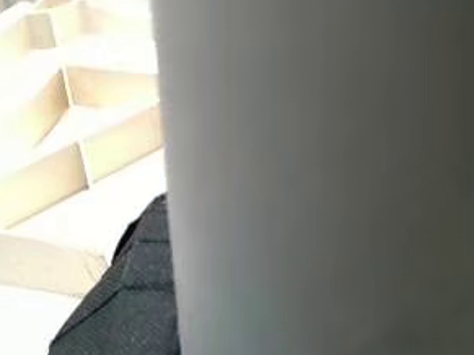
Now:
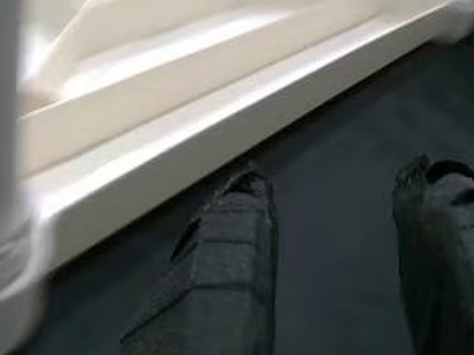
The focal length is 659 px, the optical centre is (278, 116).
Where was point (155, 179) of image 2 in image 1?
hidden
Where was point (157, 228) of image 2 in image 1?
out of view
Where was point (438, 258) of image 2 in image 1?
on the gripper
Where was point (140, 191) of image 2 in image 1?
hidden
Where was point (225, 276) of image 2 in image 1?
on the gripper
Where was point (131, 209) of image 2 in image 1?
hidden
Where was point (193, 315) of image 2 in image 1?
on the gripper
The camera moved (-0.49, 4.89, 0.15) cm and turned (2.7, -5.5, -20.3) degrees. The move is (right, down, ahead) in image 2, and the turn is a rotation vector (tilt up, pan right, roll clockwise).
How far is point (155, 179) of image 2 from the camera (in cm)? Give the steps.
In image 1: hidden, so can't triangulate
Estimated depth ≈ 27.3 cm
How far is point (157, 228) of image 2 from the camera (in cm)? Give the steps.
In image 1: out of view, so can't triangulate
Estimated depth ≈ 27.4 cm
